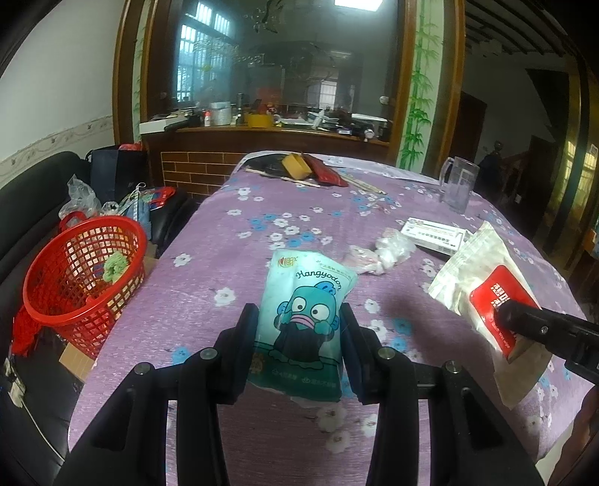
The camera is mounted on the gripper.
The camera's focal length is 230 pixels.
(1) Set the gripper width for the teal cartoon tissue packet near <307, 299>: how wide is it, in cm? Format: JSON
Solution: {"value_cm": 3.9}
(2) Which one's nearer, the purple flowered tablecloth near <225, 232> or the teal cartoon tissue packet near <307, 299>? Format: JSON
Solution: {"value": "teal cartoon tissue packet"}
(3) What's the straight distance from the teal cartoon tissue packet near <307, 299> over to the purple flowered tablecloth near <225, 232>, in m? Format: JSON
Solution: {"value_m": 0.252}
